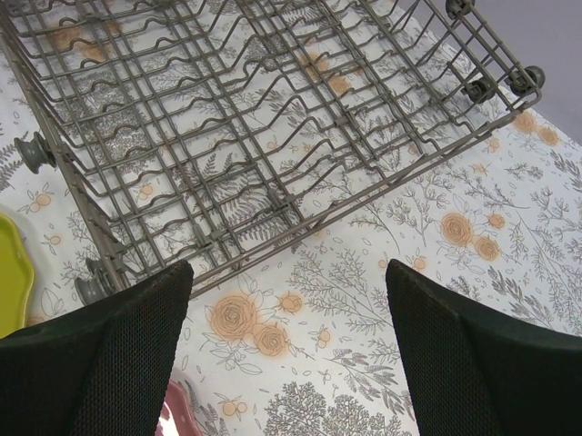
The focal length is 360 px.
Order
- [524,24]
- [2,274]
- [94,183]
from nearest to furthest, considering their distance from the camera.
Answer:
1. [2,274]
2. [94,183]
3. [524,24]

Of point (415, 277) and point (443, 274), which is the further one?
point (443, 274)

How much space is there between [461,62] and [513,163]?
0.502 feet

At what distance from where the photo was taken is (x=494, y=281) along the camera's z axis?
39.2 cm

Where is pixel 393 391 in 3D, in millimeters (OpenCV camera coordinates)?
(97, 162, 337)

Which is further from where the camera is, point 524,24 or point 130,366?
point 524,24

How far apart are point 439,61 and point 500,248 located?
0.853ft

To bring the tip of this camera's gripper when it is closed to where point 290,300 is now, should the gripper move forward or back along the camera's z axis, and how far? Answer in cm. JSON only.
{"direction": "forward", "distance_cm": 19.8}

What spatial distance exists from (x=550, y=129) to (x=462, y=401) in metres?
0.531

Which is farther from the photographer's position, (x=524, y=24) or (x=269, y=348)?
(x=524, y=24)

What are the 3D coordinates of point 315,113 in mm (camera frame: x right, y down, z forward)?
(28, -127, 419)

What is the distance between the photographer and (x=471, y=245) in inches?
15.80

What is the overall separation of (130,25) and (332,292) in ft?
1.247

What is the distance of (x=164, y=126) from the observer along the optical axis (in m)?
0.380

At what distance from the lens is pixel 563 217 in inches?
17.16

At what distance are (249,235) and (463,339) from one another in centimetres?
28.9

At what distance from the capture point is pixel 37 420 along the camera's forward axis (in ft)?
0.208

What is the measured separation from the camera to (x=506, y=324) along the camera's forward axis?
0.081 meters

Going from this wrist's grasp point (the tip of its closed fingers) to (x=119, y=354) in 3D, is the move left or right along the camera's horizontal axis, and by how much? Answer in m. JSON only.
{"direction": "left", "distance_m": 0.041}

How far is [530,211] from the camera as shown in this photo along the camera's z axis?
0.430 meters

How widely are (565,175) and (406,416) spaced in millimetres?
368

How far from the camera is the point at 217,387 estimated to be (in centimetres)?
31.3

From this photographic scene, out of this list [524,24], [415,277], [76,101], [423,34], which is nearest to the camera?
[415,277]

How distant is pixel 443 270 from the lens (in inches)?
15.18

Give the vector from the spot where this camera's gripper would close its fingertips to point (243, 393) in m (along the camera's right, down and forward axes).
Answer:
(-0.041, 0.133, 0.166)

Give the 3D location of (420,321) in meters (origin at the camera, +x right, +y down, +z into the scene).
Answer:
(0.040, 0.030, 0.109)

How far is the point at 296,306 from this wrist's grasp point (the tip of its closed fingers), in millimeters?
207
